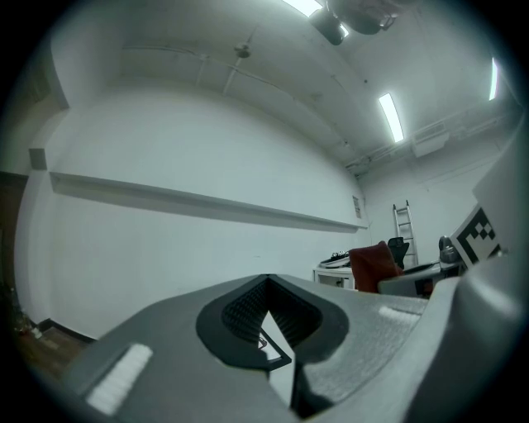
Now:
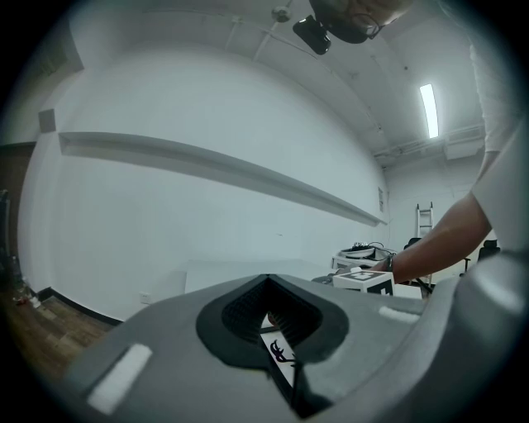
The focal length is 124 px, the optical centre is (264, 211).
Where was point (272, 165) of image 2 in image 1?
[243, 197]
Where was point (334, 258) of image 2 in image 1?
[314, 270]
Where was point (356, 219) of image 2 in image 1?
[334, 230]
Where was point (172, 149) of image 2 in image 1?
[154, 192]
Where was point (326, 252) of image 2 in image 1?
[305, 266]
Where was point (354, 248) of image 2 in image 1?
[332, 258]
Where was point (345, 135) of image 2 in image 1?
[314, 153]
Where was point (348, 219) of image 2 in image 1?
[325, 231]
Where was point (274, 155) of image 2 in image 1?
[244, 188]
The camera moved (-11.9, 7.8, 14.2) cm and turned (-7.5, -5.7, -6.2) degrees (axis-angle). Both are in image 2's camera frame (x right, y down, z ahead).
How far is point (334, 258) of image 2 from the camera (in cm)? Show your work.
Match in image 1: (314, 270)
Lens distortion: too large to triangulate
Depth by eye ≈ 135.3 cm
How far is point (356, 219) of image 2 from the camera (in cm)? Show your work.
Match in image 1: (334, 230)
Lens distortion: too large to triangulate
Depth by eye ≈ 170.0 cm
